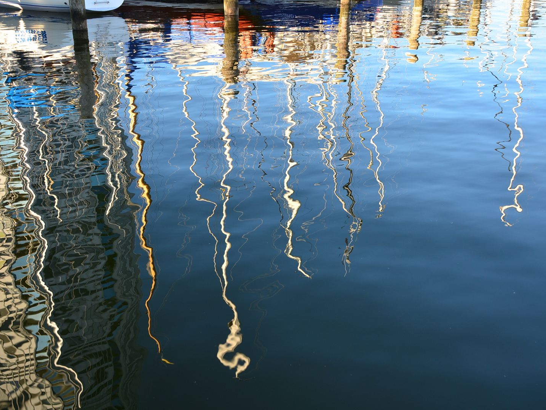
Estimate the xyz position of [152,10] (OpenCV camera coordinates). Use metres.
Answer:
(-6.87, -11.06, 27.77)

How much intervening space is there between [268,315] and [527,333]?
66.7 inches

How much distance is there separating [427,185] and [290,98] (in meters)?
4.28

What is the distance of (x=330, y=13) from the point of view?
26.3m

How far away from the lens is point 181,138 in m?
7.07

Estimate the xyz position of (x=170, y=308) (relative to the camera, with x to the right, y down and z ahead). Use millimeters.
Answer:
(-726, 729, 3441)

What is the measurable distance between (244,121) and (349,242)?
3973 mm

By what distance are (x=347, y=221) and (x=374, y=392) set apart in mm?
2084

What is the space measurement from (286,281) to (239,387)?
111 cm

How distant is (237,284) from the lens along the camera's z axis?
369 centimetres

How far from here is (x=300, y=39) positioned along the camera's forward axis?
17185 millimetres

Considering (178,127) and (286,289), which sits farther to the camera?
(178,127)

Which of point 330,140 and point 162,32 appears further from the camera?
point 162,32

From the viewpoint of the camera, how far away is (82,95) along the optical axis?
9.42 metres

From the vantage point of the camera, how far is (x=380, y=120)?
7597mm

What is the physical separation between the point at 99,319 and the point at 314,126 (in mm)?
4958

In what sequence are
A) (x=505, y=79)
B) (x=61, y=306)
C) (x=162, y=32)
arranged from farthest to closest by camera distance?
(x=162, y=32), (x=505, y=79), (x=61, y=306)

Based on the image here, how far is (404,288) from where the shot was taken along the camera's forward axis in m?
3.62

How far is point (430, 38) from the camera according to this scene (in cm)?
1723

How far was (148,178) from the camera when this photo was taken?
570 centimetres

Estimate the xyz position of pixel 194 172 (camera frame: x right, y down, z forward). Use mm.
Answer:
(-947, -385, 5870)

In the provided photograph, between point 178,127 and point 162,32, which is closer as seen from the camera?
point 178,127

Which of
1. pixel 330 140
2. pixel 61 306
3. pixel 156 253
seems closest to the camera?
pixel 61 306
